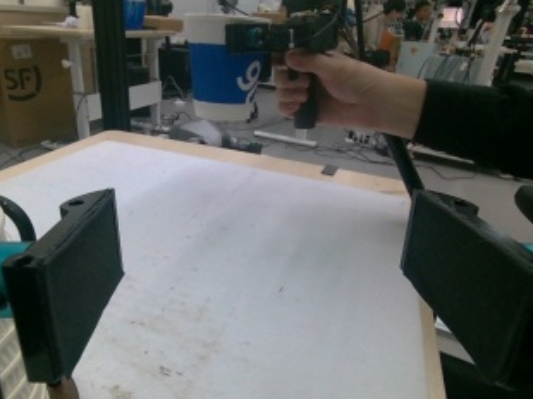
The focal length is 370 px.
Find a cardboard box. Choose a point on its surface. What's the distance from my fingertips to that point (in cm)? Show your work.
Where the fingertips would meet: at (260, 230), depth ≈ 11.4 cm
Cardboard box: at (23, 83), depth ≈ 236.6 cm
Forward = object depth - fingertip depth = 236.6 - 11.4 = 225.2 cm
Right of the fingertips ≈ -132.5 cm
Down from the fingertips ≈ -79.1 cm
Total distance = √(forward² + right² + down²) = √(225.2² + (-132.5)² + (-79.1)²) = 273.0 cm
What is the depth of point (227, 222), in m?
0.424
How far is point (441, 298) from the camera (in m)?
0.088
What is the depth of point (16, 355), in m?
0.162
